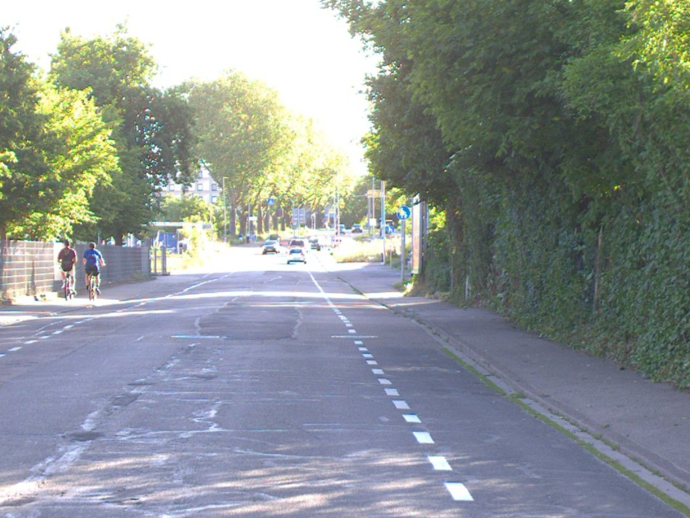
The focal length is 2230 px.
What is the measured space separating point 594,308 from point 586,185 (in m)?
3.07

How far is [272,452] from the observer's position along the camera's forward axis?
16006 millimetres

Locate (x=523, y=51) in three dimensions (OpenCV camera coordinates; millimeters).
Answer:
(2227, -2567, 27846)

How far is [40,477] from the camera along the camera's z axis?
46.9ft

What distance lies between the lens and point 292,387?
2321 centimetres

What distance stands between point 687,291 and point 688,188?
1259 millimetres

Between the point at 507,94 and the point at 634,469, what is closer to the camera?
the point at 634,469

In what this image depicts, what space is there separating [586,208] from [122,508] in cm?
2469

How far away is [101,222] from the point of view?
7908cm

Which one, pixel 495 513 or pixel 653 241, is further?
pixel 653 241

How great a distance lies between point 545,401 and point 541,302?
18310 mm

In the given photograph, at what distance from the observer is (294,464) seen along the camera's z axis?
15242mm

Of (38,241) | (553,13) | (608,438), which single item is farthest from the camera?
(38,241)

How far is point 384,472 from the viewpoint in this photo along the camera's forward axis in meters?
14.6

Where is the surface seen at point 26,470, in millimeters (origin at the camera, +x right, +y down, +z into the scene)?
(-2098, 1380, 14659)

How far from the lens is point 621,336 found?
30164 mm

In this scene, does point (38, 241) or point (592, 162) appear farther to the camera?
point (38, 241)

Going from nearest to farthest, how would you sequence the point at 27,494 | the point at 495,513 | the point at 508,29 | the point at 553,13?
the point at 495,513 → the point at 27,494 → the point at 553,13 → the point at 508,29

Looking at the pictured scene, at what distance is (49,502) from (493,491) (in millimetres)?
2729

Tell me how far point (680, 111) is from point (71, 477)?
11.8m

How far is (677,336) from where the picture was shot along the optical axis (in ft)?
85.3

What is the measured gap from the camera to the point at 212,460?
15406mm

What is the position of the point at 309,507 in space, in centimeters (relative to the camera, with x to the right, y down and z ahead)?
(-20, 141, 1278)
